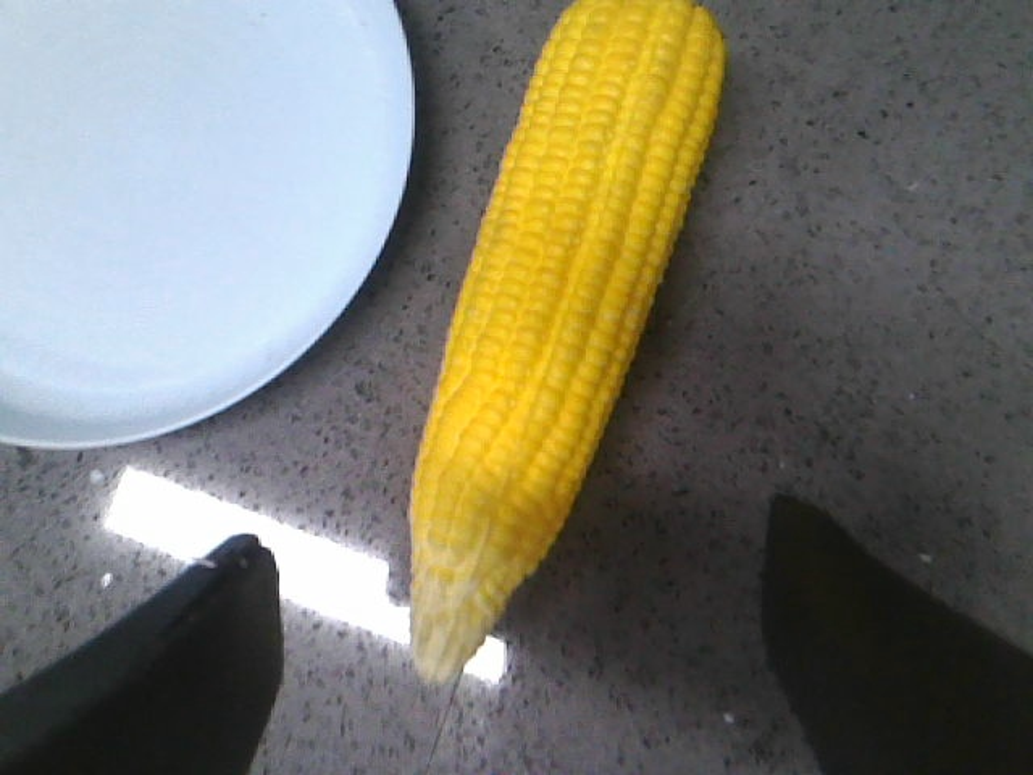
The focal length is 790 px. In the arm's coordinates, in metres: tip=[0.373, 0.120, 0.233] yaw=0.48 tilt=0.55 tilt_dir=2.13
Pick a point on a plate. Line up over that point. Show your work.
Plate: pixel (205, 154)
Where the gripper would land: (546, 561)
Gap right in the picture ≈ -0.102 m
Gap up in the picture ≈ 0.123 m
Picture right, in the arm's axes = (cos(yaw), sin(yaw)) = (cos(0.48), sin(0.48)) = (0.887, 0.462)
Picture up, in the arm's axes = (-sin(yaw), cos(yaw)) = (-0.462, 0.887)
Move = gap right * picture right + gap up * picture up = -0.102 * (0.887, 0.462) + 0.123 * (-0.462, 0.887) = (-0.147, 0.062) m
Target = tip + move = (0.373, 0.120) + (-0.147, 0.062) = (0.226, 0.182) m
Distance to move = sqrt((-0.147)^2 + 0.062^2) = 0.160 m
Lined up already (within 0.02 m)? 0.160 >= 0.02, so no
